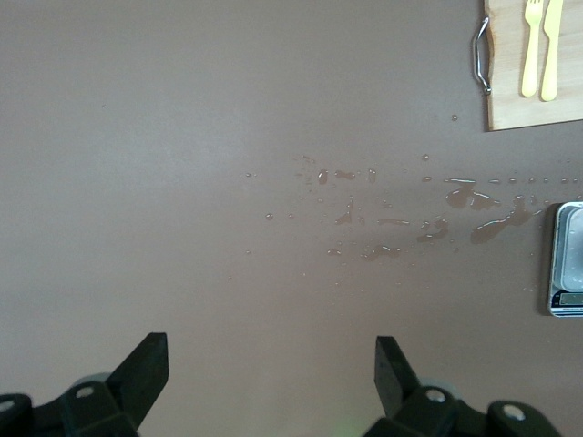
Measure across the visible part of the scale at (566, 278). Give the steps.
Physical size ≈ 19.9 cm
Edge pixels: (565, 203), (565, 316)
Size in pixels = 316 − 203 = 113 px
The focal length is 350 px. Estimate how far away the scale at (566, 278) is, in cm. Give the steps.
Distance = focal length × physical size / size in pixels = 350 × 19.9 / 113 = 61.6 cm
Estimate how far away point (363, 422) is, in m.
0.678
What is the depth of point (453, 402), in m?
0.101
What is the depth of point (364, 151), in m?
0.592
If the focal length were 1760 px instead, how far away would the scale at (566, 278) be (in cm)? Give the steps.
Distance = focal length × physical size / size in pixels = 1760 × 19.9 / 113 = 309.9 cm
